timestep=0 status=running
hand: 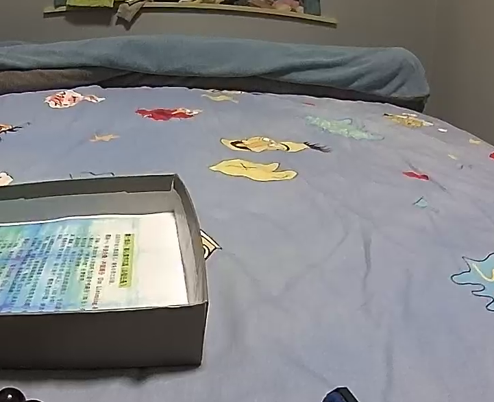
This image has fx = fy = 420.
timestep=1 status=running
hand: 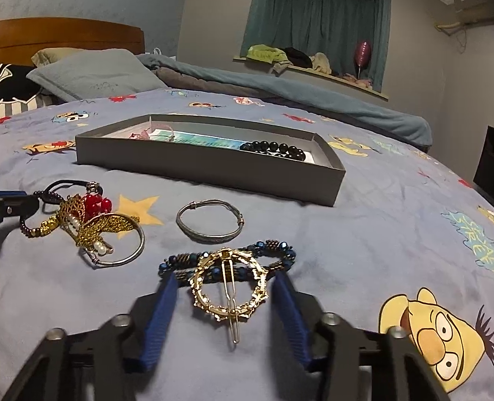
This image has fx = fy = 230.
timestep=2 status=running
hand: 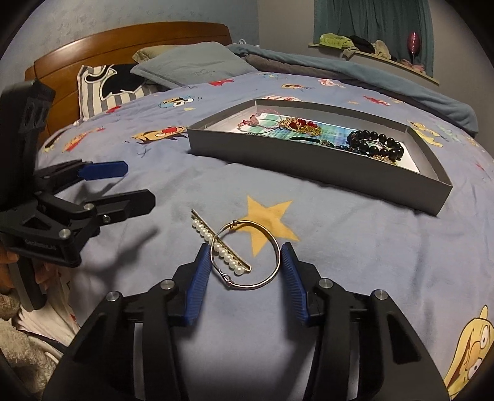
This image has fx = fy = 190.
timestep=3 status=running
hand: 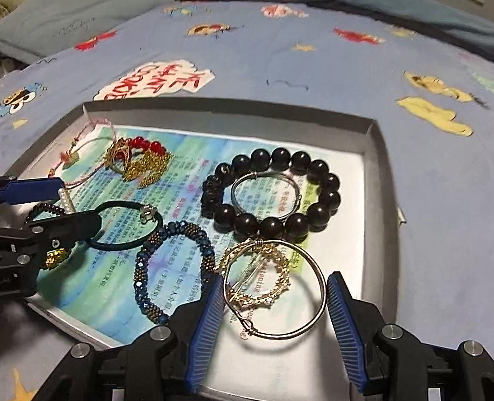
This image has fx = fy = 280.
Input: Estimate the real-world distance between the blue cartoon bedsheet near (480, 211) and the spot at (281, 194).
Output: approx. 164 mm
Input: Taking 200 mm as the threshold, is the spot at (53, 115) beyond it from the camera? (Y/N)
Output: Y
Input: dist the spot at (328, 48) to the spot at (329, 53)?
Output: approx. 46 mm
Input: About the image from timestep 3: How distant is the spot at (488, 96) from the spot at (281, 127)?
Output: approx. 459 mm
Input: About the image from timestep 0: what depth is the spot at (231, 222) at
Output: approx. 354 mm
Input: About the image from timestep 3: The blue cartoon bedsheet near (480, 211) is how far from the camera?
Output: approx. 163 mm
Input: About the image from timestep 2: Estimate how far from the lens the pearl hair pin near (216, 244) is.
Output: approx. 127 mm
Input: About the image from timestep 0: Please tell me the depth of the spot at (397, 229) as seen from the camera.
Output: approx. 368 mm
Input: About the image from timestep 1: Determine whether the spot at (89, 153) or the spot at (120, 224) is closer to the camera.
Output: the spot at (120, 224)
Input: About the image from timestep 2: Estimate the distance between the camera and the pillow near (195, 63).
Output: approx. 740 mm
